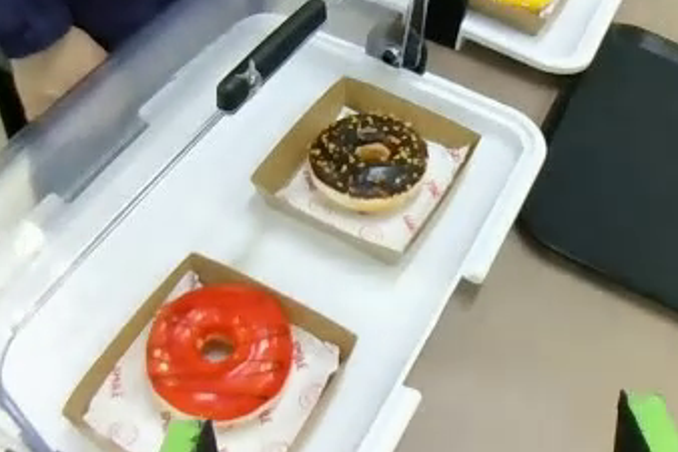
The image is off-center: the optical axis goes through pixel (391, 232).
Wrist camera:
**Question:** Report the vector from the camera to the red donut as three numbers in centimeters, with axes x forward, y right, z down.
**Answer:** [45.2, -11.1, 7.3]

